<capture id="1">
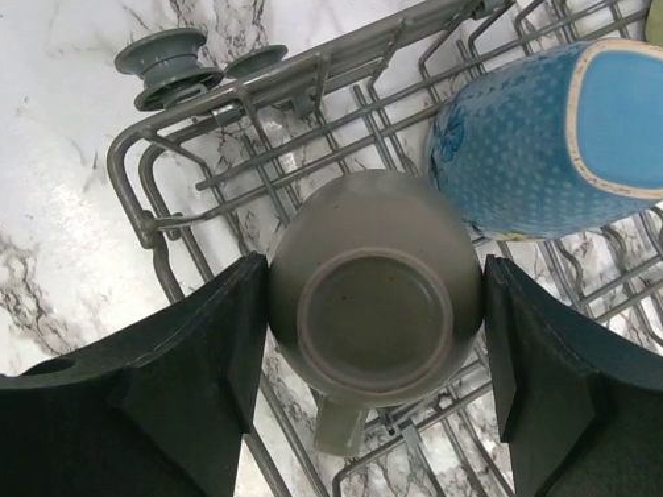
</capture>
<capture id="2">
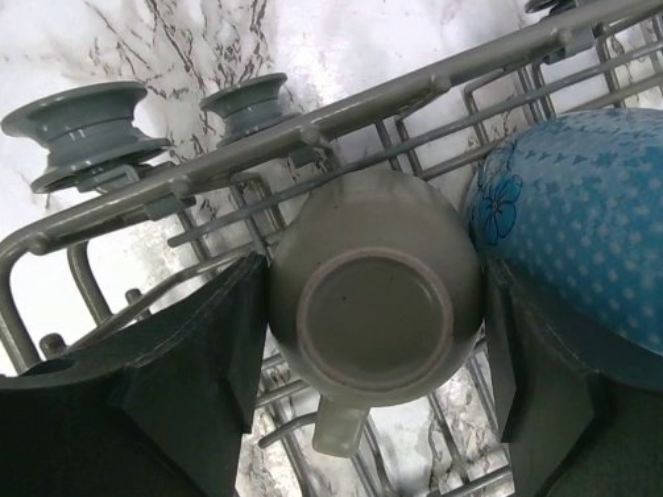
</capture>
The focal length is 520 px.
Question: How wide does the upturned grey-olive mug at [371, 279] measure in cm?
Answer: 6

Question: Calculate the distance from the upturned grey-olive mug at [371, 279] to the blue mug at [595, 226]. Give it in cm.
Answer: 5

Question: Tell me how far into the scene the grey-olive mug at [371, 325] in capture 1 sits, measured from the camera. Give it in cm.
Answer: 13

